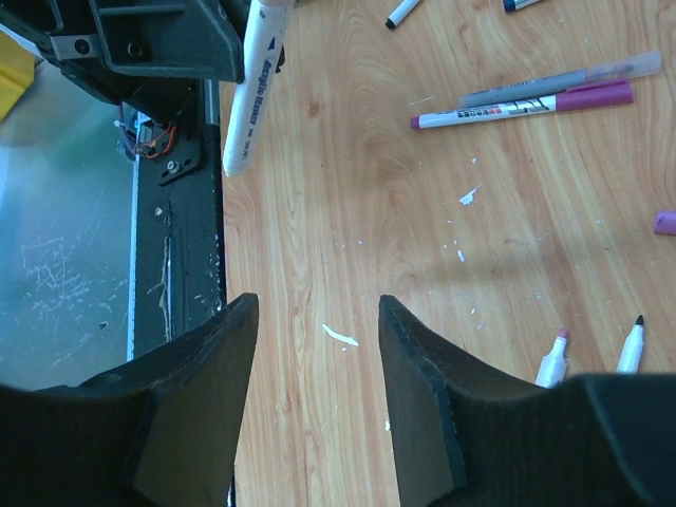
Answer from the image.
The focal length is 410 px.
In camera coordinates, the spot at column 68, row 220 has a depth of 55 centimeters.
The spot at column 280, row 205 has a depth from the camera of 37 centimeters.
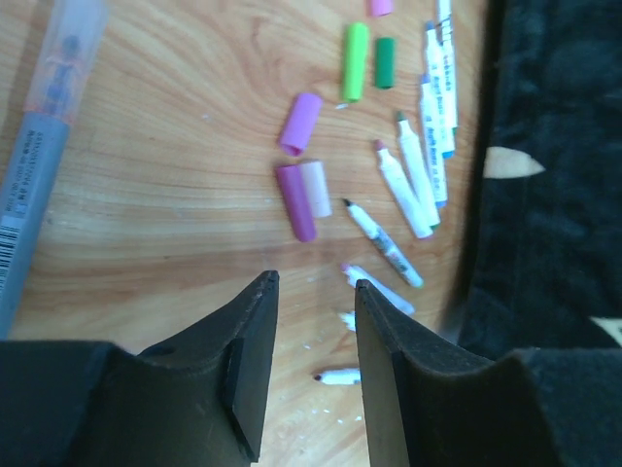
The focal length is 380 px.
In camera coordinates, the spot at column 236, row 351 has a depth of 8 centimeters.
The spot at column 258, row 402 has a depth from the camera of 10 centimeters.
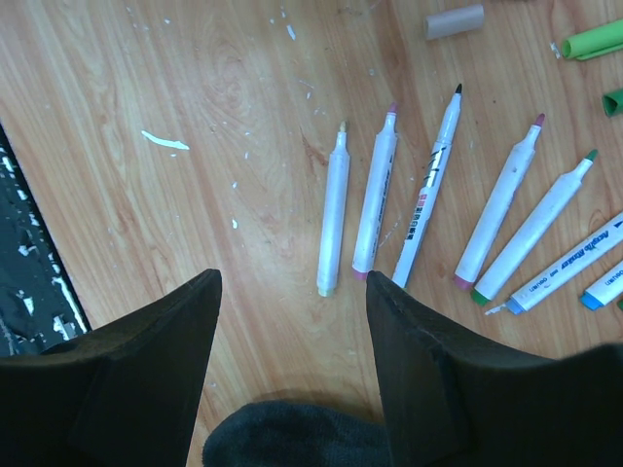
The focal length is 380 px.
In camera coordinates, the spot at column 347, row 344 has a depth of 27 centimeters.
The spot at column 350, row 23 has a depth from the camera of 22 centimeters.
